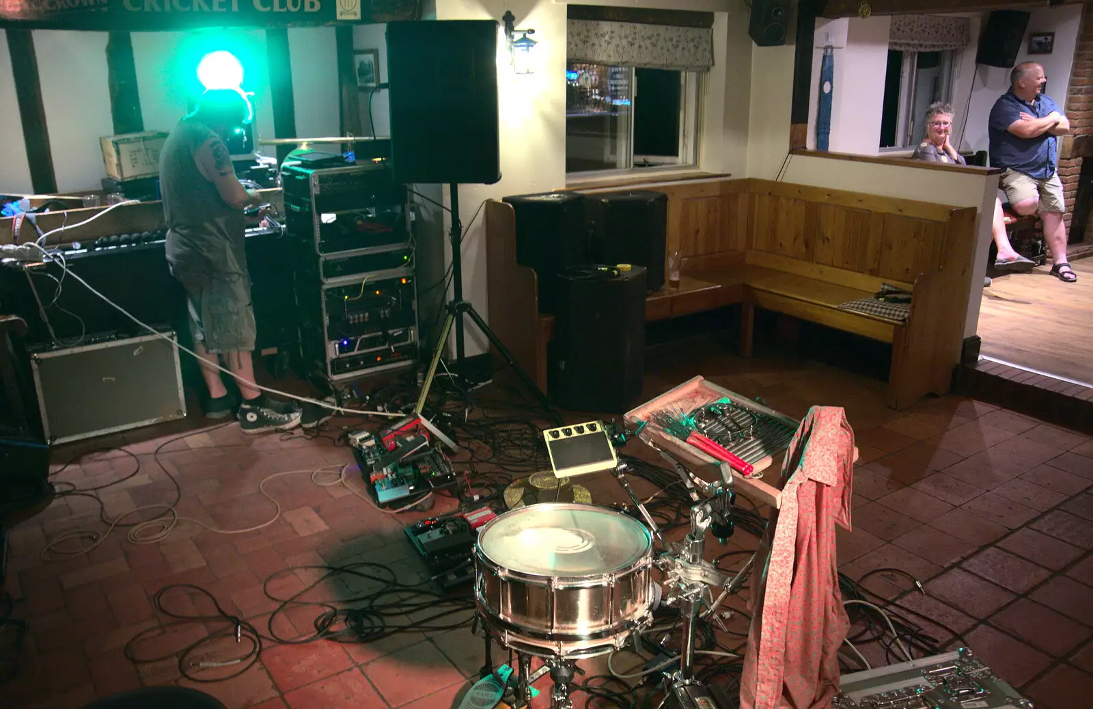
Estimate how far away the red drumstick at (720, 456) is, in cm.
260.5
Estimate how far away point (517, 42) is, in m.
5.273
